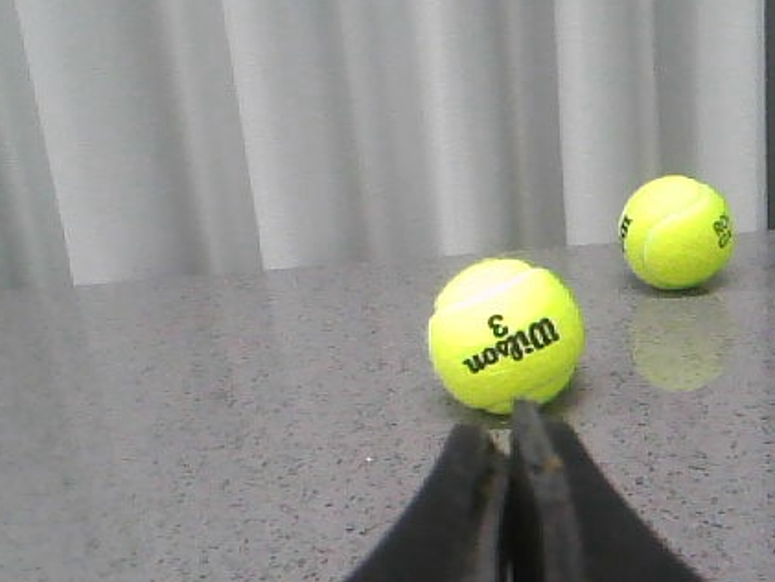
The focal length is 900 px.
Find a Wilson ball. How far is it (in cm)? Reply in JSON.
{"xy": [505, 337], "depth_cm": 36.9}
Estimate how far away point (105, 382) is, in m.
0.48
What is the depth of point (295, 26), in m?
0.64
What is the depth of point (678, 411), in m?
0.39
